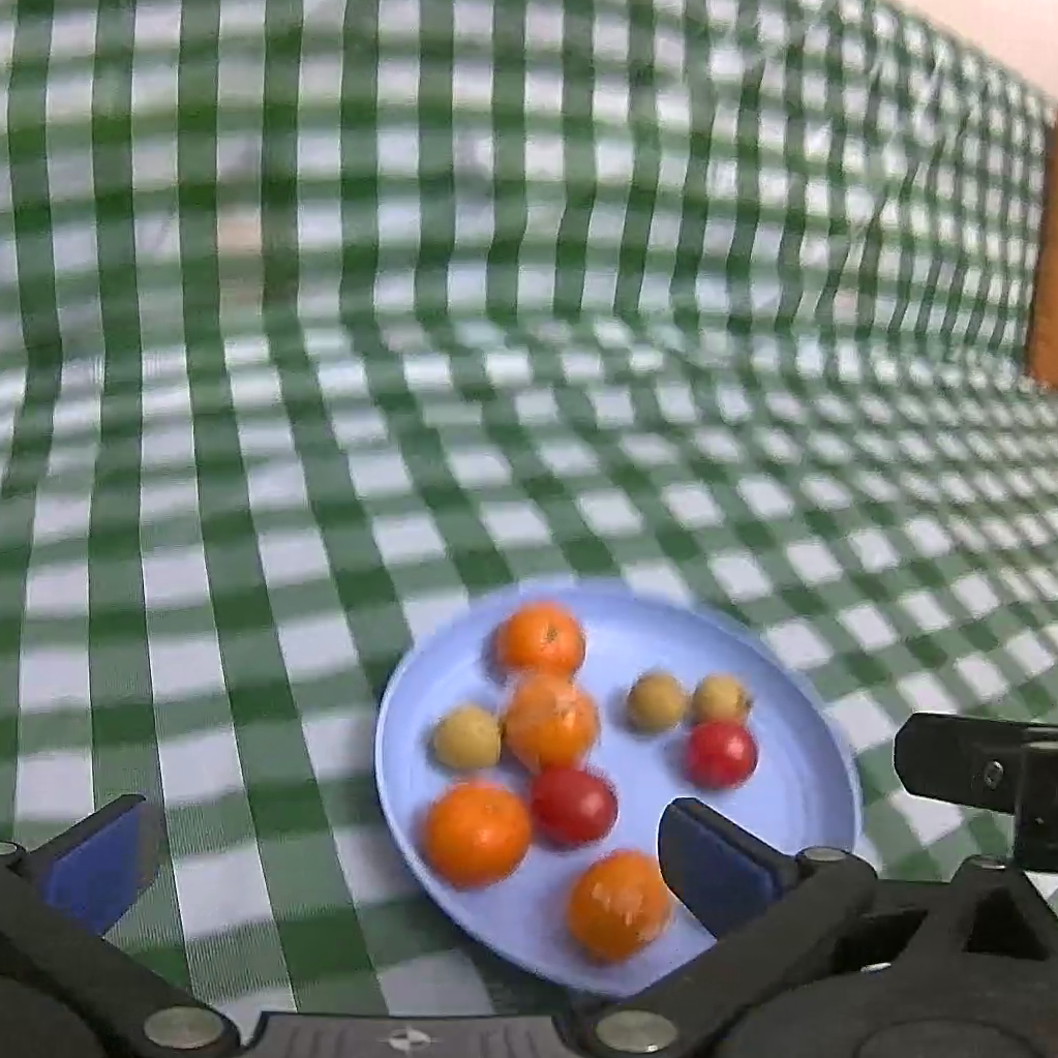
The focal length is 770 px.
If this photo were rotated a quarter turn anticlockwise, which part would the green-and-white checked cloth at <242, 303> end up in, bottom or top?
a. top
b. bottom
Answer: b.
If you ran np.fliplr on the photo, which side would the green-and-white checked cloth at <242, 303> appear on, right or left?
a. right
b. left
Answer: a.
